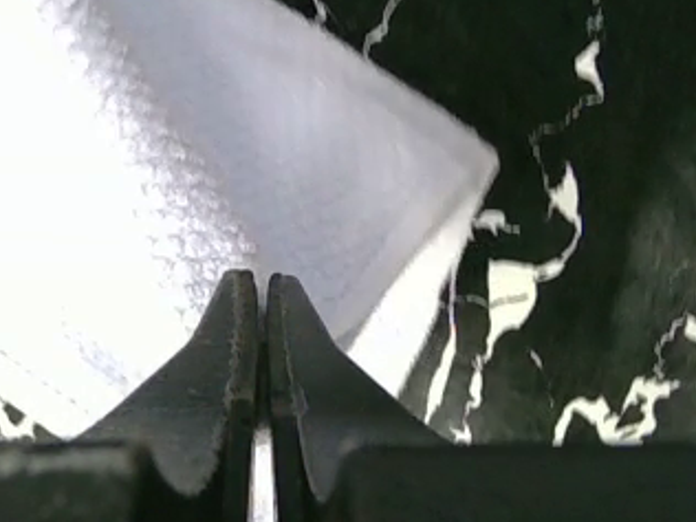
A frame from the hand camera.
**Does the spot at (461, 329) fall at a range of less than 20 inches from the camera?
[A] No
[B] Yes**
B

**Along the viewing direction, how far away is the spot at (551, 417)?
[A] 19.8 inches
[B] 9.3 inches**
B

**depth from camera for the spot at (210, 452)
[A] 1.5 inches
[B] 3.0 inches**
B

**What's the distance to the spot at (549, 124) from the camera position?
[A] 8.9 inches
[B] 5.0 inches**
A

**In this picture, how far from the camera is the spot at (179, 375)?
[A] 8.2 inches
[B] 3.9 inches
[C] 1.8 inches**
B

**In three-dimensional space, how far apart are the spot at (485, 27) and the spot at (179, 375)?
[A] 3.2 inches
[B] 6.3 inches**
B

